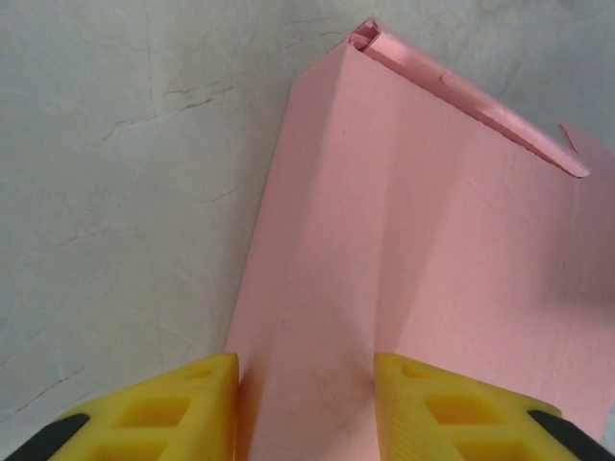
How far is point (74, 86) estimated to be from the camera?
0.095m

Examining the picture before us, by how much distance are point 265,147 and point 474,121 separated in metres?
0.061

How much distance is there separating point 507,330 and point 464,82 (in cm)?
7.4

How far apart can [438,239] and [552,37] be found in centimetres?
16.2

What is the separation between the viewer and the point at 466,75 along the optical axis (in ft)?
0.528

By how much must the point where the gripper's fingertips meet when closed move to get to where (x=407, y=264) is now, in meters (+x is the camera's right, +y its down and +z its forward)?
(0.026, -0.027, 0.002)

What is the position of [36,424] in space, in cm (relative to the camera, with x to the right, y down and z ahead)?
(-6.7, 4.9, 9.4)

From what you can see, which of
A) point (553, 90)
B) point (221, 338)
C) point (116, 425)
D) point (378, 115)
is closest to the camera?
point (116, 425)

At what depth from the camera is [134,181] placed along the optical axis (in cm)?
10.2

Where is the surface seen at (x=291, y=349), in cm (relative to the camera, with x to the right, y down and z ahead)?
(-0.2, 2.5, 8.1)

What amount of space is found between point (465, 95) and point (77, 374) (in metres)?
0.126

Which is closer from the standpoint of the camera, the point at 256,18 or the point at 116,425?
the point at 116,425

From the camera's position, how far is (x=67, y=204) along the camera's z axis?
95 mm

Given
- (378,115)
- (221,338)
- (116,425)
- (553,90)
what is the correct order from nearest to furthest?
(116,425)
(378,115)
(221,338)
(553,90)

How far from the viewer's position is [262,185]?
4.72 inches

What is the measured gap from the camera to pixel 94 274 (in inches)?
3.89

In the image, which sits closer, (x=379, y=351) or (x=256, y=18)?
(x=379, y=351)

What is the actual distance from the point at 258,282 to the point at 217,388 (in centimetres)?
3.2

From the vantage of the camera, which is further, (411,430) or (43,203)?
(43,203)

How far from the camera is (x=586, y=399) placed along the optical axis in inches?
5.24

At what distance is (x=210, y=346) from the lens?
0.115 meters

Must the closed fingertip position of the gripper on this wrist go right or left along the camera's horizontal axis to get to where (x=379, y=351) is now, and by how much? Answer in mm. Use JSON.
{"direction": "right", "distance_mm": 18}

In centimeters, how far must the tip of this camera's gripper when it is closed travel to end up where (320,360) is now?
1.2

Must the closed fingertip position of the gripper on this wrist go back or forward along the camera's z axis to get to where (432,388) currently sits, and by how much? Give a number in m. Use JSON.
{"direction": "back", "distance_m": 0.021}

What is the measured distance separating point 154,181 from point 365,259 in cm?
6.2

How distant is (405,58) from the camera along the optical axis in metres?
0.092

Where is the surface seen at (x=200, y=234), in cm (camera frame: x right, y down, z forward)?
(-3.0, 0.1, 11.1)
